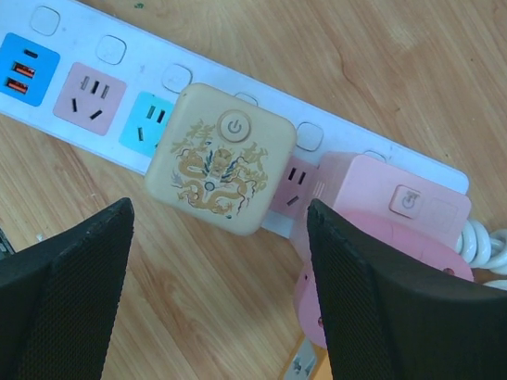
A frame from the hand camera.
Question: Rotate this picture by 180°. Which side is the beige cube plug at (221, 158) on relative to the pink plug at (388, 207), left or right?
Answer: right

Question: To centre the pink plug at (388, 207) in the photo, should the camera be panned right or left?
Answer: right

